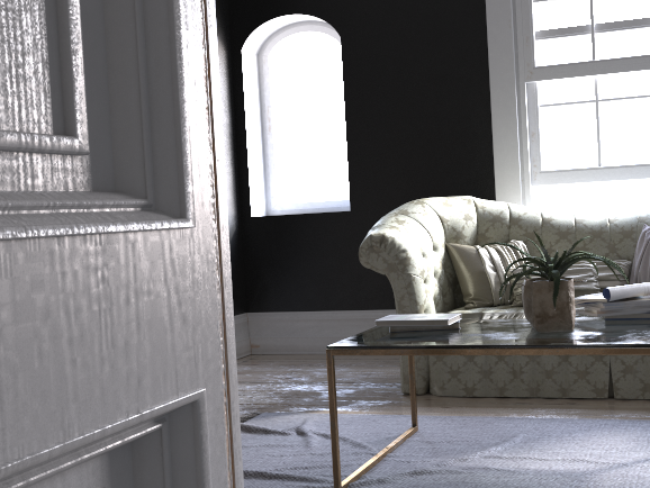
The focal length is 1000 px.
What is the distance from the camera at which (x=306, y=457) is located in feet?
14.3

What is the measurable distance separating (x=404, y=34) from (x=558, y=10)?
1127 mm

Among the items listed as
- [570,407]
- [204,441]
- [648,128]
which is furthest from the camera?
[648,128]

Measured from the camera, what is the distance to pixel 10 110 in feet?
2.55

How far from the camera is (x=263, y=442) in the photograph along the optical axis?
4.68 m

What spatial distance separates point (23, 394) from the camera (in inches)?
27.9

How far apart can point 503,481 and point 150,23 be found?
3.18 meters

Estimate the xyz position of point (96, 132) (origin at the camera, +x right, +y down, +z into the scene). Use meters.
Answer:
(-0.20, -0.10, 0.88)

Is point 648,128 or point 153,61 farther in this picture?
point 648,128

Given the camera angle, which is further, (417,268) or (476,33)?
(476,33)

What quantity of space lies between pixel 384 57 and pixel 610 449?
13.1 ft

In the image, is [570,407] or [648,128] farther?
[648,128]

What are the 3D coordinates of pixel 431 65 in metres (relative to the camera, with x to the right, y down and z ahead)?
(0.77, -1.30, 7.27)

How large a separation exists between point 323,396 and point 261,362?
5.24 ft

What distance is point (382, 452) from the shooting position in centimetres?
425

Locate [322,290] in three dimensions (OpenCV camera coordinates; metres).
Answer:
(-0.02, 0.36, 7.66)

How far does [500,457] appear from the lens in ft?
13.6

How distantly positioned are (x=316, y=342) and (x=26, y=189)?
6.91 metres

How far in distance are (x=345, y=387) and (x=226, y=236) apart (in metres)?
5.15

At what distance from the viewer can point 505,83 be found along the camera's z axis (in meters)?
6.95

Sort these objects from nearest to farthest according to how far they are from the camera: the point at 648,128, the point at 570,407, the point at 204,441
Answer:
the point at 204,441, the point at 570,407, the point at 648,128

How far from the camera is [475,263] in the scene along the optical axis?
6090 mm

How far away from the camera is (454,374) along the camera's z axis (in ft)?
18.4
